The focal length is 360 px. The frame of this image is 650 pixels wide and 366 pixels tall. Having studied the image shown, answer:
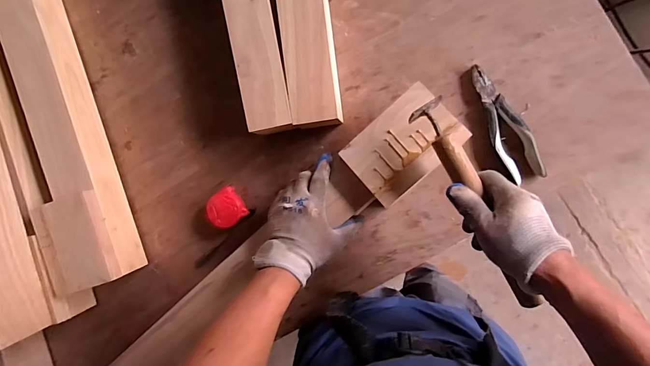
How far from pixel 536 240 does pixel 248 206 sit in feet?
1.492

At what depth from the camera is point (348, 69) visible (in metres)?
0.612

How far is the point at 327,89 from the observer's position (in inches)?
21.10

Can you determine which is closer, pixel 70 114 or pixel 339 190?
pixel 339 190

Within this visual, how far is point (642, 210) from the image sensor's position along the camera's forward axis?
1.381m

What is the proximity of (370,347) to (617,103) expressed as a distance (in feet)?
1.709

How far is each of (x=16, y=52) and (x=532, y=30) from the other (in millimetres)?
856

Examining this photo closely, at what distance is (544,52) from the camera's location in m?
0.564

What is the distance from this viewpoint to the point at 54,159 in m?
0.613

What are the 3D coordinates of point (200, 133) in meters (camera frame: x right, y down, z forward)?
(-0.227, -0.091, 0.654)

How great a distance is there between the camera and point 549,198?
134.4 cm

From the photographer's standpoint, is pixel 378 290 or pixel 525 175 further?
pixel 378 290

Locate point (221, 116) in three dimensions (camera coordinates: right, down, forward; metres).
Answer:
(-0.187, -0.120, 0.647)

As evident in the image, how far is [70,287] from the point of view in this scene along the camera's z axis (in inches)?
23.84

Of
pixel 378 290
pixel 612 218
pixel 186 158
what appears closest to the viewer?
pixel 186 158

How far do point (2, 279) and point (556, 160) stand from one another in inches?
35.26

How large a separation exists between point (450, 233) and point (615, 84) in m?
0.338

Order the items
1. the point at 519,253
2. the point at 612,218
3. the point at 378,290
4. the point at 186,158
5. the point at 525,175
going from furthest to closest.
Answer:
the point at 612,218, the point at 378,290, the point at 186,158, the point at 525,175, the point at 519,253

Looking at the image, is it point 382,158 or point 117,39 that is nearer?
point 382,158

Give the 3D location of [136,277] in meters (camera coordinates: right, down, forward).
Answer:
(-0.361, 0.181, 0.688)

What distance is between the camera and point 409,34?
23.27 inches

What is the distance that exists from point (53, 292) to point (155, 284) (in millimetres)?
158

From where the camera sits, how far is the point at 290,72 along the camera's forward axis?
0.546 m
